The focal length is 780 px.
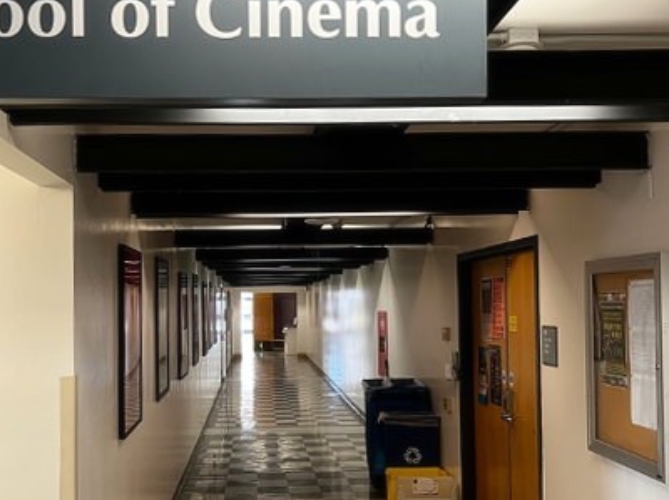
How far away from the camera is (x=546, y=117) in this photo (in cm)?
245

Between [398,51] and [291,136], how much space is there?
7.56 feet

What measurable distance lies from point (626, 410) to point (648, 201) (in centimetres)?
95

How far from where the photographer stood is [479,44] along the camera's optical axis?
44.4 inches

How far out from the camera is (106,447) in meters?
3.84

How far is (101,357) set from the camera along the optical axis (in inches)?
149

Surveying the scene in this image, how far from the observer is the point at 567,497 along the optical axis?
4.44 metres

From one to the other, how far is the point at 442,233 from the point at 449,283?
18.6 inches

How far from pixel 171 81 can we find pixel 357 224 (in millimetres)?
6961

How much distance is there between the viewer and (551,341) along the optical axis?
15.4 feet

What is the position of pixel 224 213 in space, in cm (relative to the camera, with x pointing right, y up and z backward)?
(-71, 24, -502)

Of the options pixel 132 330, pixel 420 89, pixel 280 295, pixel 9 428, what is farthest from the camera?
pixel 280 295

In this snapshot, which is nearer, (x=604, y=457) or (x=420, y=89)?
(x=420, y=89)

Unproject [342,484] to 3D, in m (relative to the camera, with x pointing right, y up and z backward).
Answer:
(0.08, -2.41, -8.00)

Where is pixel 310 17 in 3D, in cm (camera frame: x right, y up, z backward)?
(-3, 32, -111)

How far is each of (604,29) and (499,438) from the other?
12.7ft

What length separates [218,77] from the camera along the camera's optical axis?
3.56ft

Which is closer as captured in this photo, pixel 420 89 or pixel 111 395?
pixel 420 89

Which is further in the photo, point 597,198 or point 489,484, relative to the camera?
point 489,484

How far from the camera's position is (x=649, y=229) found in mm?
3565

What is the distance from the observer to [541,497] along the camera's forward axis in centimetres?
487

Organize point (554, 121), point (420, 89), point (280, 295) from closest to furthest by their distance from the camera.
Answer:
point (420, 89) < point (554, 121) < point (280, 295)

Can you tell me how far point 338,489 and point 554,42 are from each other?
5908 millimetres
